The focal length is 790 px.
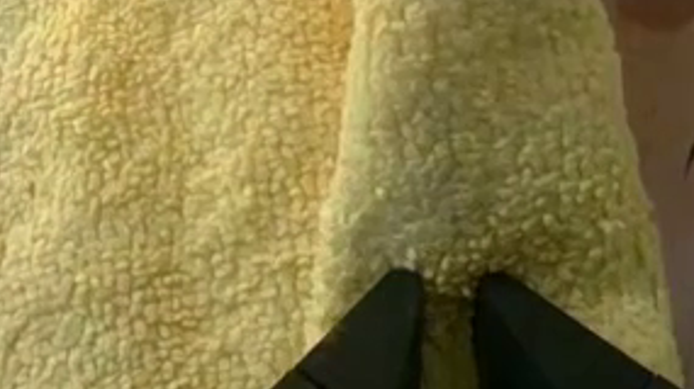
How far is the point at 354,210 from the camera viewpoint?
10.9 centimetres

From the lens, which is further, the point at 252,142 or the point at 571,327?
the point at 252,142

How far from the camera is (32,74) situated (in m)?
0.139

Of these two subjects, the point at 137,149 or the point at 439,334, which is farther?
the point at 137,149

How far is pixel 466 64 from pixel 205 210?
1.84 inches

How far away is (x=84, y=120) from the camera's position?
0.134 metres

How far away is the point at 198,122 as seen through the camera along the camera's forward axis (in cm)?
13.1

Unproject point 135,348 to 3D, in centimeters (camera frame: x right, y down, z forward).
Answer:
(-3.1, 2.3, 11.9)

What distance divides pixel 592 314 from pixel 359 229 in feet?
0.110

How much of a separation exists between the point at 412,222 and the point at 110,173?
0.175ft

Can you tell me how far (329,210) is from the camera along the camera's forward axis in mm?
113

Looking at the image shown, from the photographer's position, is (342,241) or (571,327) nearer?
(571,327)

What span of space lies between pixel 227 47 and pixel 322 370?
75 millimetres

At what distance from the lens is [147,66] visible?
0.137 meters

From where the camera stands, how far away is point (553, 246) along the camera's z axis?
105 millimetres

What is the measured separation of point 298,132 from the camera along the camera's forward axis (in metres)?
0.125

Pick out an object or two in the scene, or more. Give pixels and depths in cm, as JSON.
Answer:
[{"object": "yellow towel", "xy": [456, 229], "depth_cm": 10.5}]

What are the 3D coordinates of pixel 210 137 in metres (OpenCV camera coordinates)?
(-0.022, -0.009, 0.130)
